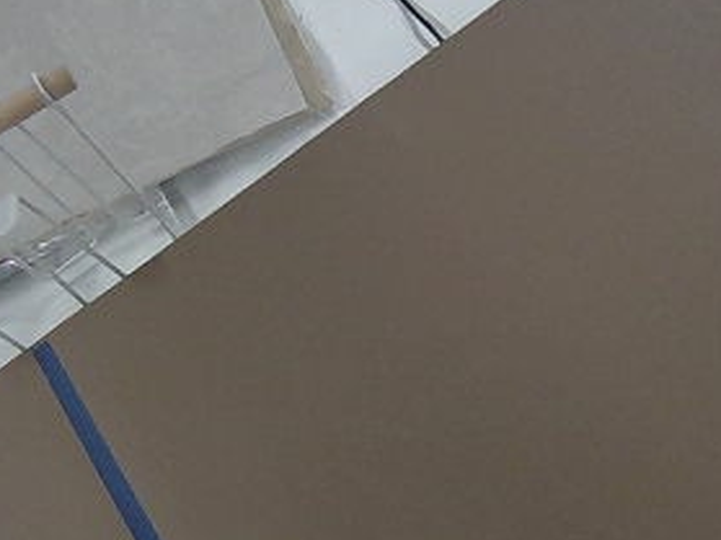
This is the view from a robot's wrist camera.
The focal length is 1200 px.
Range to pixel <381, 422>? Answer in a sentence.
Pixel <381, 422> sits 542 millimeters from the camera.
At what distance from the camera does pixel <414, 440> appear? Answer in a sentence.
The range from the camera to pixel <414, 440> is 532 millimeters.
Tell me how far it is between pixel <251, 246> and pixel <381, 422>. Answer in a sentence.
The estimated distance from pixel <381, 422> to pixel <251, 246> is 123 millimeters.
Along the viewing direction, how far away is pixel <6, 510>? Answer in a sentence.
Pixel <6, 510> has a depth from the camera of 581 millimeters.
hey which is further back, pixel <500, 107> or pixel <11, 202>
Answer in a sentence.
Comparing pixel <11, 202> and pixel <500, 107>, the more distant object is pixel <11, 202>.
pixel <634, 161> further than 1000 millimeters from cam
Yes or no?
no
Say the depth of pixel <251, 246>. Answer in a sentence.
The distance between the lens and pixel <251, 246> is 610 millimeters.
